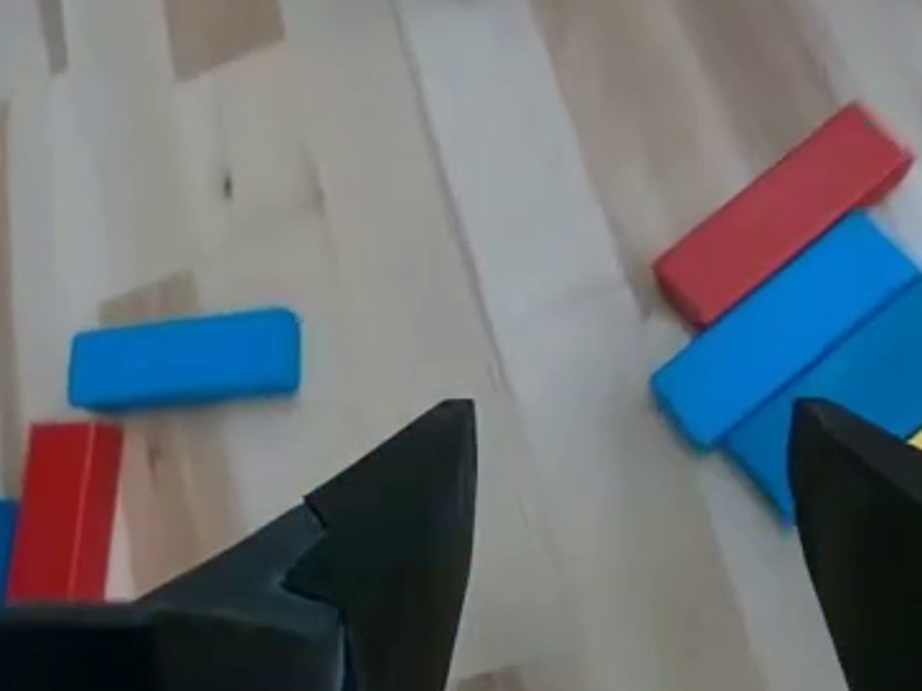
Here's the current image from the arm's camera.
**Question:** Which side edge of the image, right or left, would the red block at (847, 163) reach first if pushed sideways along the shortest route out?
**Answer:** right

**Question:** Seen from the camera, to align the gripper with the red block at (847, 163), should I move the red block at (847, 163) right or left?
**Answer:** left

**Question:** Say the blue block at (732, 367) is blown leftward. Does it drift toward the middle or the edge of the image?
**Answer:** the middle

